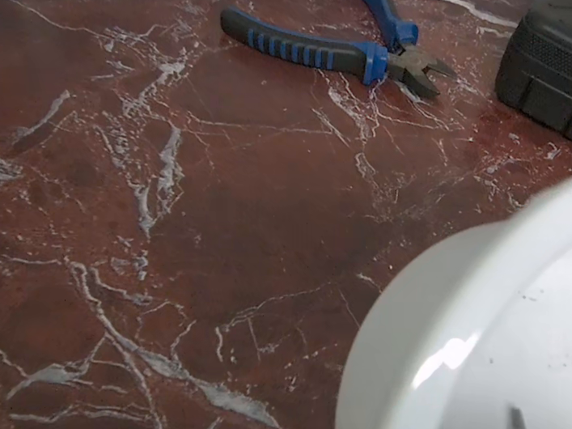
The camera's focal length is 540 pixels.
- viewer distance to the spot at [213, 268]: 26.2 cm
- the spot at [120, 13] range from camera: 36.4 cm
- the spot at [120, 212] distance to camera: 27.8 cm
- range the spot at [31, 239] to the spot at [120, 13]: 16.4 cm
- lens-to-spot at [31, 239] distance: 26.7 cm
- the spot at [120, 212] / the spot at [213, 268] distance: 5.4 cm
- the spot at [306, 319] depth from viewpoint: 25.0 cm
